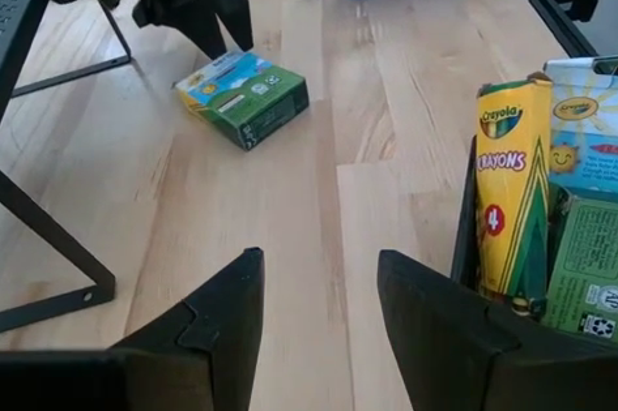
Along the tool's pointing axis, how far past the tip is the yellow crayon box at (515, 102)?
About 9.6cm, forward only.
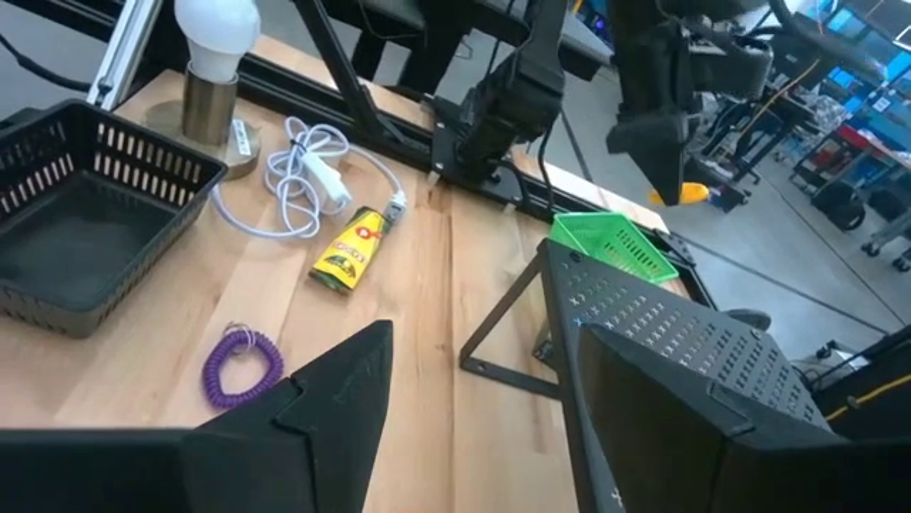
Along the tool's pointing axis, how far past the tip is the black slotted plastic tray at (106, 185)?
About 25.1cm, forward only.
